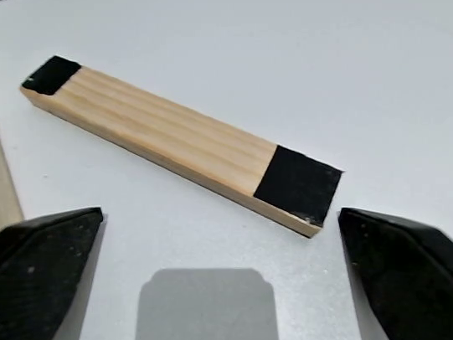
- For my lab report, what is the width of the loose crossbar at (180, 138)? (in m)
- 0.028 m
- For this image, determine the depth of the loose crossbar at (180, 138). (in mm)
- 106 mm
